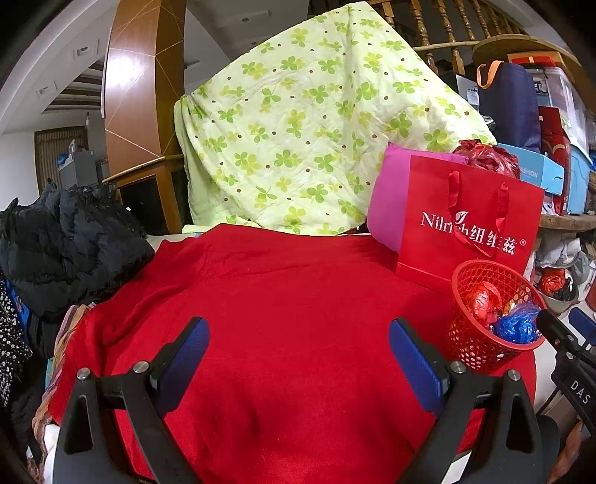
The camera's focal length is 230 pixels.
Q1. What's the depth of pixel (105, 270) in this frame? Report lengths in centimeters. Roughly is fine.
A1. About 52 centimetres

Q2. What's the depth of pixel (306, 312) in this frame? Report lengths in centimeters. Roughly is fine.
A2. About 52 centimetres

Q3. What's the depth of pixel (405, 181) in this frame? Report lengths in centimeters. Roughly is fine.
A3. About 63 centimetres

Q4. What's the depth of pixel (197, 191) in this frame? Report lengths in centimeters. Roughly is fine.
A4. About 111 centimetres

